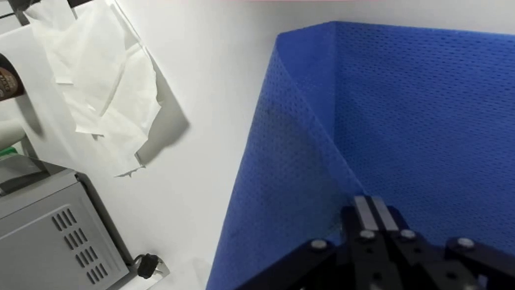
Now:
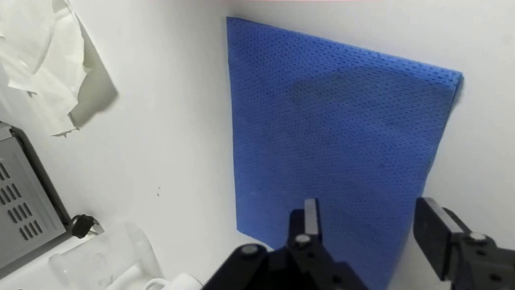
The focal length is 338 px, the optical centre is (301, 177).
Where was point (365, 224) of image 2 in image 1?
[506, 242]
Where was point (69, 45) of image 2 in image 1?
[140, 81]
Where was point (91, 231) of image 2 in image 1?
[156, 271]
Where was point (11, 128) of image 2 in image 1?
[76, 174]
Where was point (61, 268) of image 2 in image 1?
out of view
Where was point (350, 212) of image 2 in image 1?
[484, 229]
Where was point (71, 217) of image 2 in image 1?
[134, 257]
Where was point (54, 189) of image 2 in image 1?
[116, 230]
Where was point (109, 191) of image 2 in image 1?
[176, 228]
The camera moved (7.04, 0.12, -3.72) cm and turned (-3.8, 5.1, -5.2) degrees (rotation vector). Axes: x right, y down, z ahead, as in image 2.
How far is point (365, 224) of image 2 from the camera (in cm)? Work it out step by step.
In image 1: (506, 242)
Lens distortion: small
Corrected for the turn = (506, 242) rotated by (3.8, -5.1, 5.2) degrees = (460, 232)
Parallax in x = 460 - 365 = 95 px
Pixels from centre = 460 - 301 = 159 px
Depth = (focal length · move right - pixels from centre · move ahead) / parallax = (338 · 7.04 - 159 · (-3.72)) / 95 = (2379.52 - (-591.48)) / 95 = 2971 / 95 = 31.3 cm
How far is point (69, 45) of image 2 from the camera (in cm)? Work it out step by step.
In image 1: (140, 81)
Lens distortion: small
Corrected for the turn = (140, 81) rotated by (3.8, -5.1, 5.2) degrees = (108, 34)
Parallax in x = 108 - 69 = 39 px
Pixels from centre = 108 - 301 = -193 px
Depth = (focal length · move right - pixels from centre · move ahead) / parallax = (338 · 7.04 - (-193) · (-3.72)) / 39 = (2379.52 - 717.96) / 39 = 1661.56 / 39 = 42.6 cm
